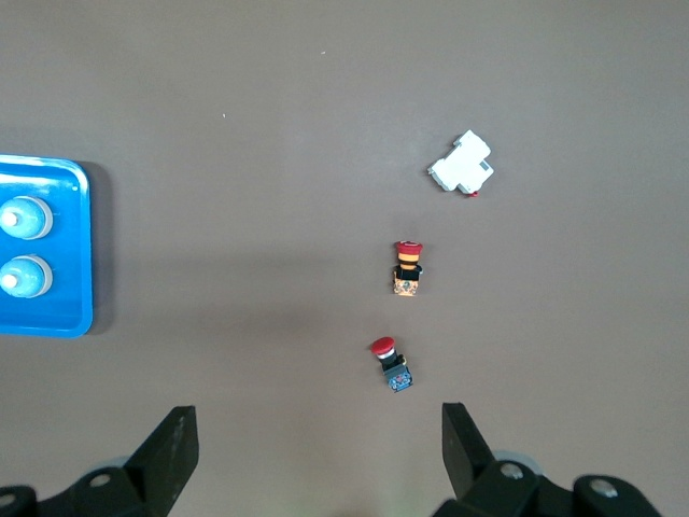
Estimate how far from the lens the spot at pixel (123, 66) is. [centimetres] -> Its depth is about 58.9 centimetres.
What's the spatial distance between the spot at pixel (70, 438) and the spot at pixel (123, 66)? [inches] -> 23.5 inches or so.
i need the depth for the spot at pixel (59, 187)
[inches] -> I'd say 24.1 inches.
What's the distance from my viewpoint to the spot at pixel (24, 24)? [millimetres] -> The depth is 581 millimetres.
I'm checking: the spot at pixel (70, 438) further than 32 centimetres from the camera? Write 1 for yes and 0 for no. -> 1
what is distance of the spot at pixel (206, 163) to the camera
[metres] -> Depth: 0.610 metres.
